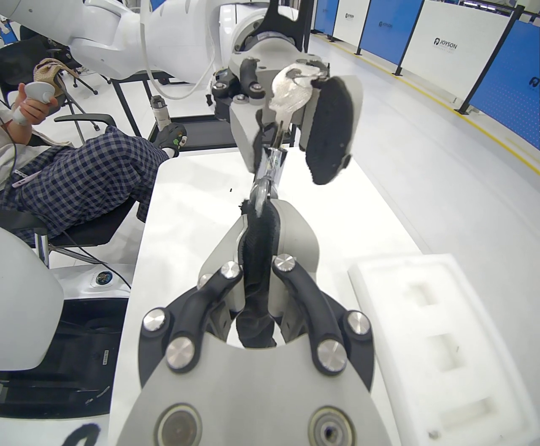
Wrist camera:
Could you figure out which of the spot at pixel (393, 150) and the spot at pixel (441, 268) is farther away?
Answer: The spot at pixel (393, 150)
how far away is the spot at pixel (126, 252) from the camera in this shot
Report lengths in centimeters.
Answer: Approximately 103.1 centimeters
Depth estimate for the spot at pixel (370, 126), please. Report lengths in centimeters.
Answer: Approximately 209.0 centimeters
Estimate the camera's range to the spot at pixel (403, 316). Report lengths in centimeters.
Answer: Approximately 31.9 centimeters
Which sits further from the lens, the spot at pixel (327, 422) or the spot at pixel (345, 180)?
Answer: The spot at pixel (345, 180)
